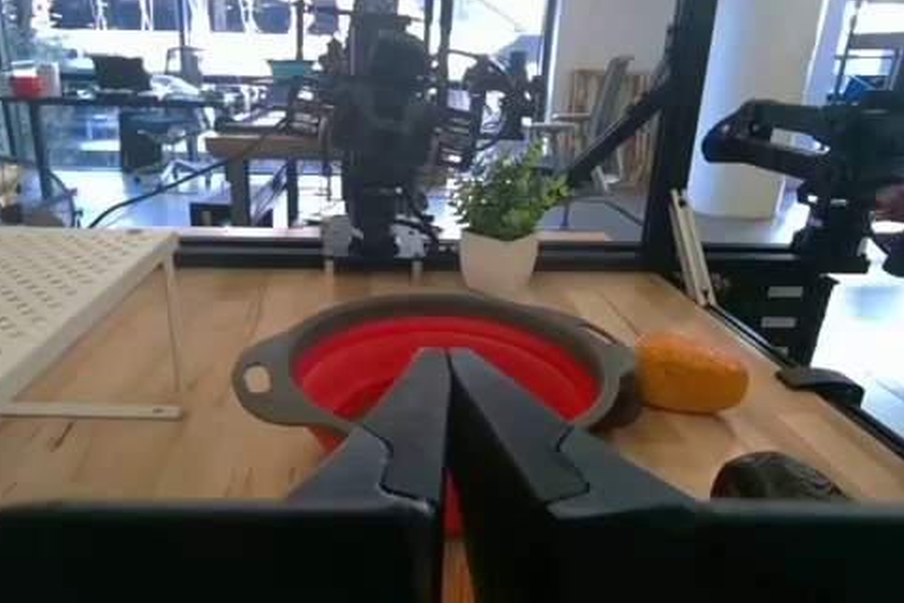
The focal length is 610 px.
Input: up or down in the picture so the gripper points at the small orange fruit
Output: Down, in its own frame.
Input: What distance separates the small orange fruit from the camera (centimeters)?
Output: The small orange fruit sits about 45.1 cm away.
Input: What's the horizontal offset of the small orange fruit from the tool tip in this view (centimeters)?
Output: That's 20.7 cm right.
